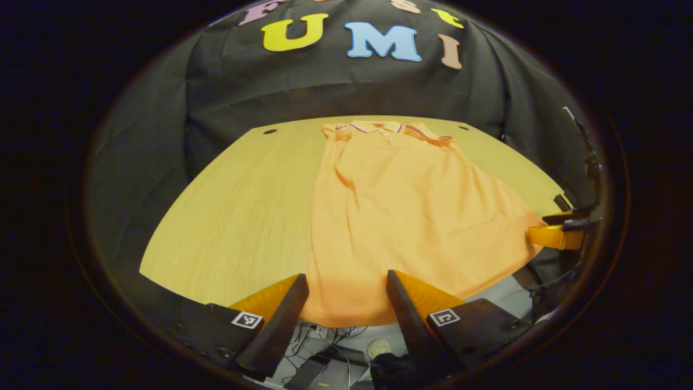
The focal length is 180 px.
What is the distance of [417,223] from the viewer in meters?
0.21

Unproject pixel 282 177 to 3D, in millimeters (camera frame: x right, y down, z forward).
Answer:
(-121, -48, 314)

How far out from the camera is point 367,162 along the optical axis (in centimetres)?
33.7

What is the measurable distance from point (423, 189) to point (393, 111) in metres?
0.69

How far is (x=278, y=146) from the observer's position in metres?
0.46

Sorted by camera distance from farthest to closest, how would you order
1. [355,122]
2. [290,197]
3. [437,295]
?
[355,122] → [290,197] → [437,295]

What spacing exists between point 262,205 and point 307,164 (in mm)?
143

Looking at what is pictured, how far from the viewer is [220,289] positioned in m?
0.13

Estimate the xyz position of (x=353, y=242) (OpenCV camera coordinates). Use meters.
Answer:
(0.009, 0.055, 0.193)

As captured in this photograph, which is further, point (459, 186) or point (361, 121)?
point (361, 121)

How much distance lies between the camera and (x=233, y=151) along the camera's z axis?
47.4 centimetres

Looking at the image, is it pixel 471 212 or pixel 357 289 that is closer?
pixel 357 289

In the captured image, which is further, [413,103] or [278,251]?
[413,103]

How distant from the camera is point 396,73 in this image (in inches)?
23.28

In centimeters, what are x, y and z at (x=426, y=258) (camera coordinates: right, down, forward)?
(9.1, 7.5, 17.0)

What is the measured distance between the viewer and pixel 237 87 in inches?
21.78

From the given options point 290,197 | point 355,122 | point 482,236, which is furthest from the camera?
point 355,122

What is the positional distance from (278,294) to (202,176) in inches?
17.68

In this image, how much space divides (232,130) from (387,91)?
83.5cm

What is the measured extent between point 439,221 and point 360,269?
0.419 ft

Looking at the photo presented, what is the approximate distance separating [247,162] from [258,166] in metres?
0.06

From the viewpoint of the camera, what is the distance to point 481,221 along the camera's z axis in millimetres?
198

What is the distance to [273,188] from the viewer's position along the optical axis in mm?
288
